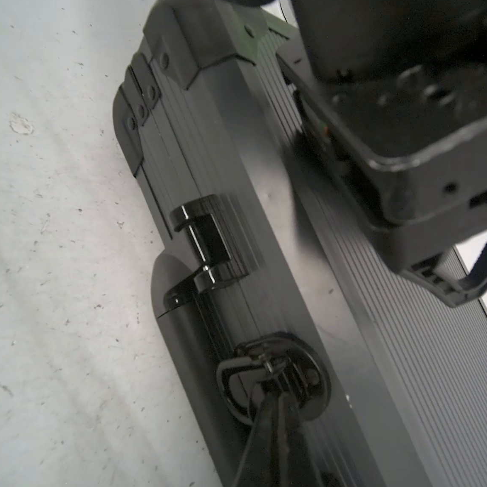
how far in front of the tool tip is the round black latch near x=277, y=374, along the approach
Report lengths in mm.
9 mm.
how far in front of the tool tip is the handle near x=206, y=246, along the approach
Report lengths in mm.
39 mm.
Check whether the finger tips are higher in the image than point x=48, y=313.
No.
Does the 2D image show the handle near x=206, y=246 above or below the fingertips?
Above.
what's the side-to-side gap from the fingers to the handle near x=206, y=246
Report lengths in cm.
Left: 3.0 cm.
